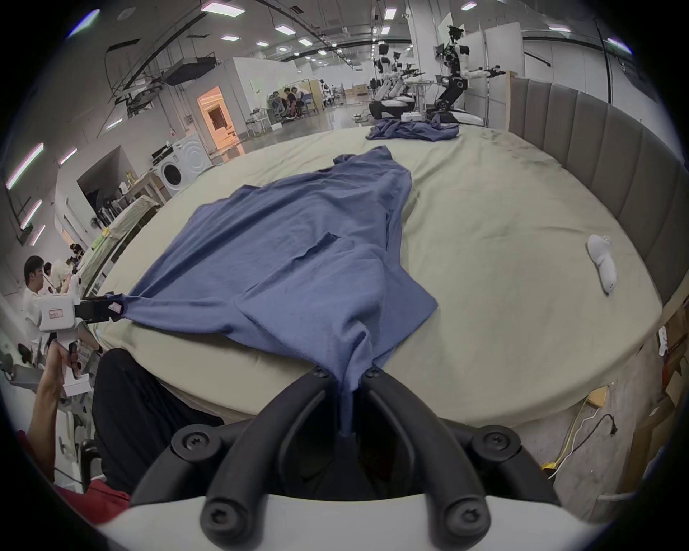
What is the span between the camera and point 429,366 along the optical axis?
0.551ft

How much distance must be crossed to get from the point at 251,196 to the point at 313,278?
1.212ft

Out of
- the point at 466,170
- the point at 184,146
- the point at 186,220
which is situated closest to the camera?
the point at 466,170

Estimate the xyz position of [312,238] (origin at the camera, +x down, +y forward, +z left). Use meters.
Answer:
(-0.053, 0.286, 0.046)

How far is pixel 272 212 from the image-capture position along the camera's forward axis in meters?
0.376

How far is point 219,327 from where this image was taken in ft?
0.686

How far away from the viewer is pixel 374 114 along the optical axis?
3.043m

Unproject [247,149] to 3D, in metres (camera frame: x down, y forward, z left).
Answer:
(-2.883, 3.741, 2.197)

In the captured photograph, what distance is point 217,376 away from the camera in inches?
7.55

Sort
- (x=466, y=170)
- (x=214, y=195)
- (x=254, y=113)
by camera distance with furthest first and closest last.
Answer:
1. (x=254, y=113)
2. (x=214, y=195)
3. (x=466, y=170)

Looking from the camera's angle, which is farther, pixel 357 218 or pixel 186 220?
pixel 186 220

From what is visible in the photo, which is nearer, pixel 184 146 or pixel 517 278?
pixel 517 278

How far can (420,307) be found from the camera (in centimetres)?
20.3

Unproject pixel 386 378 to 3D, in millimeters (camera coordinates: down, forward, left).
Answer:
(46, 84, -19)

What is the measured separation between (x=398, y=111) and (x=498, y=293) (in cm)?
405.4

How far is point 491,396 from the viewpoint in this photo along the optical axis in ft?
0.439

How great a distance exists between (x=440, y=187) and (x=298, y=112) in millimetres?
6950

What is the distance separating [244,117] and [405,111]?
5.318 m

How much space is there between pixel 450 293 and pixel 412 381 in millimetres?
106

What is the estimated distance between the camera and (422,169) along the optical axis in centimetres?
40.7

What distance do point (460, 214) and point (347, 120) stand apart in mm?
4488

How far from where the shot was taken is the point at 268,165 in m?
0.650

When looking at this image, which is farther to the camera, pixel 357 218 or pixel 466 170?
pixel 466 170
